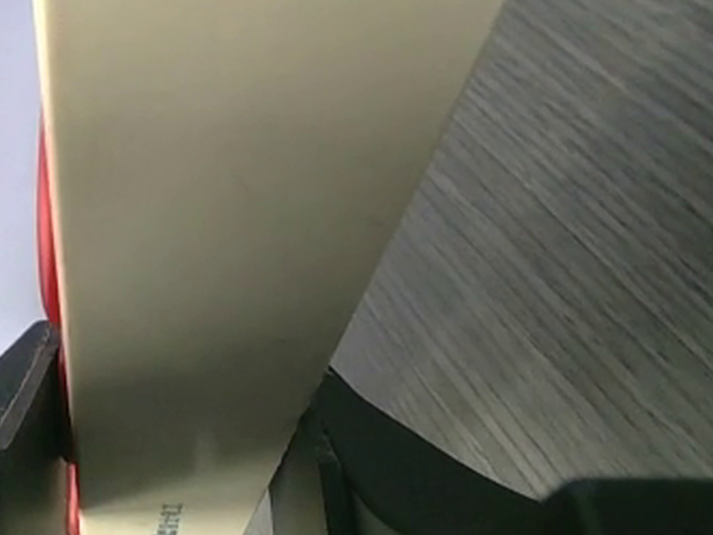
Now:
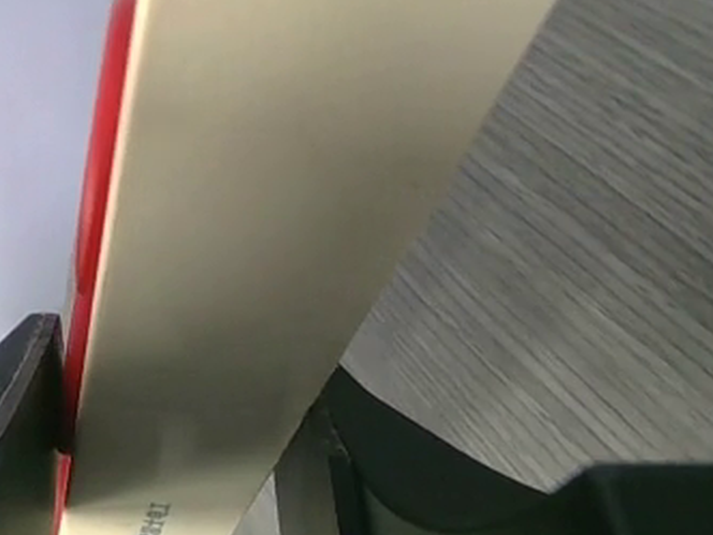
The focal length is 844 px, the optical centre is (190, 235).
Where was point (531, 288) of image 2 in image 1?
[468, 310]
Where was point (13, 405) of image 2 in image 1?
on the gripper
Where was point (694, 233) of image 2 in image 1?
[620, 261]
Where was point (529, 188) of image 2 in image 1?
[468, 200]
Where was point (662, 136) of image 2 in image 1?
[591, 150]
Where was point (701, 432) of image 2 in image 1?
hidden
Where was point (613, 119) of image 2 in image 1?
[545, 128]
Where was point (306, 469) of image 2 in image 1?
on the gripper
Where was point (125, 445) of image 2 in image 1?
on the gripper
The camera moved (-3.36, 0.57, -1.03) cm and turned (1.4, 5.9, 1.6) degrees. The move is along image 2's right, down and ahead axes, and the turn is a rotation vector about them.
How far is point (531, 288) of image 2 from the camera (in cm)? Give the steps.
Match in image 1: (468, 310)
Lens distortion: small
Corrected for the turn = (468, 310) rotated by (-1.4, -5.9, -1.6) degrees = (377, 322)
Parallax in x = 377 - 531 = -154 px
Pixels from centre = 377 - 190 = 187 px
Depth = (focal length × move right - pixels from centre × move ahead) / parallax = (844 × (-3.36) - 187 × (-1.03)) / (-154) = (-2835.84 - (-192.61)) / (-154) = -2643.23 / (-154) = 17.2 cm
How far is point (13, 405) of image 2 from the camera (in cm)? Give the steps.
Match in image 1: it moves with the camera, so can't triangulate
Depth by eye ≈ 9.7 cm
